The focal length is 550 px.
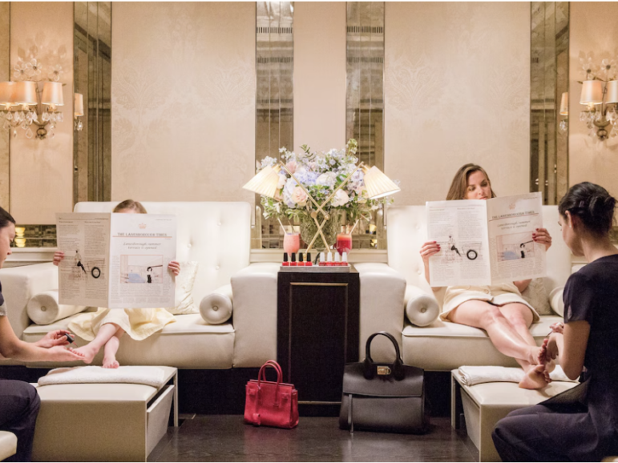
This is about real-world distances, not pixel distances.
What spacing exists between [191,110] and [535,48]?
2.41m

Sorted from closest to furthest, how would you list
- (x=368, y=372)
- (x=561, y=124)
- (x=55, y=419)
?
1. (x=55, y=419)
2. (x=368, y=372)
3. (x=561, y=124)

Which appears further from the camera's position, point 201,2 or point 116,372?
point 201,2

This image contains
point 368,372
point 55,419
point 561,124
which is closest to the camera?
point 55,419

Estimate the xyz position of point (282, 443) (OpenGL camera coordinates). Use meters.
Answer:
(-0.12, -0.95, -2.44)

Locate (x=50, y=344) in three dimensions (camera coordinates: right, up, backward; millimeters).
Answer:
(-1002, -439, -2109)

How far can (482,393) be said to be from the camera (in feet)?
7.14

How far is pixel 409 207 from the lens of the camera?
3480 mm

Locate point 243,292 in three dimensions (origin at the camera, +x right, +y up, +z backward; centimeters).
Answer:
(-34, -32, -284)

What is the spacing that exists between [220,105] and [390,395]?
2.31 metres

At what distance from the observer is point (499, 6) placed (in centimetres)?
378

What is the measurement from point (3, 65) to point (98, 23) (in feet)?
2.39

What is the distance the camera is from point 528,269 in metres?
2.57

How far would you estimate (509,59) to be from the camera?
3.76 meters

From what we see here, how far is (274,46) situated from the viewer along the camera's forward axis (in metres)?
3.77

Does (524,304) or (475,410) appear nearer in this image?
(475,410)

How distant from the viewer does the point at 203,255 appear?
3385mm

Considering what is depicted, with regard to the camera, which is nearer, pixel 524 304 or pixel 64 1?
pixel 524 304

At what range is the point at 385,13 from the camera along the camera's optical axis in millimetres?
3771

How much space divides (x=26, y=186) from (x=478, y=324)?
3151 millimetres

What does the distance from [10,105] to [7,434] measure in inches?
108

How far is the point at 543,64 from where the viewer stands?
372 cm

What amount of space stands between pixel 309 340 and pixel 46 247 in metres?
2.16
